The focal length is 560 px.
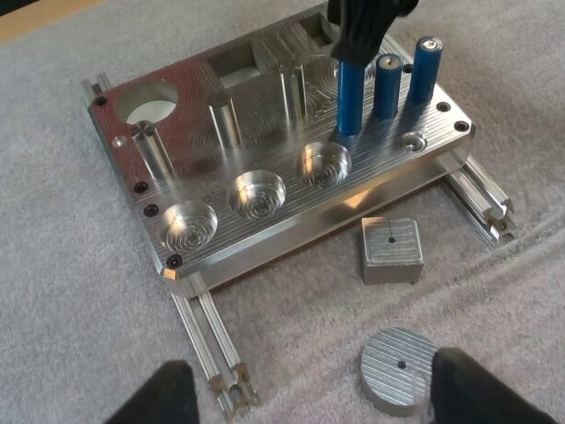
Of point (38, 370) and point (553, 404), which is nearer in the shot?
point (553, 404)

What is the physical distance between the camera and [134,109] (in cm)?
46.4

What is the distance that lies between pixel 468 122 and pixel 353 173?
0.094 meters

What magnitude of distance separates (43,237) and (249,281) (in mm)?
175

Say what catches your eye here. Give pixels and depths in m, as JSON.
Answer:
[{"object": "metal fixture", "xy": [288, 240], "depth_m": 0.395}]

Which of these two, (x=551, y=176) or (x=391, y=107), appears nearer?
(x=391, y=107)

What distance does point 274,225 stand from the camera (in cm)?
38.0

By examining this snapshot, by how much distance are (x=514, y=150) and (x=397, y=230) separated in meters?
0.140

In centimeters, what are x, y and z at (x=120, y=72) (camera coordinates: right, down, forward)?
(-15.7, -13.5, 55.5)

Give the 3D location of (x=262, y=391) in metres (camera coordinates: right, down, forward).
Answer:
(-0.014, 0.119, 0.376)

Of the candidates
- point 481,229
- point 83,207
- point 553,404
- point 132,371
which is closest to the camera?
point 553,404

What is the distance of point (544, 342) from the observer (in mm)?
376

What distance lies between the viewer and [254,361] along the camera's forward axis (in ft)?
1.271

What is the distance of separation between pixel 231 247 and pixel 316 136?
0.107 metres

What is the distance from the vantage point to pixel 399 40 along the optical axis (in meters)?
0.544

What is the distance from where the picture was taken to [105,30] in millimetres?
591

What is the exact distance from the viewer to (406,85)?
43.4cm

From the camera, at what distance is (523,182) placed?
0.445 metres
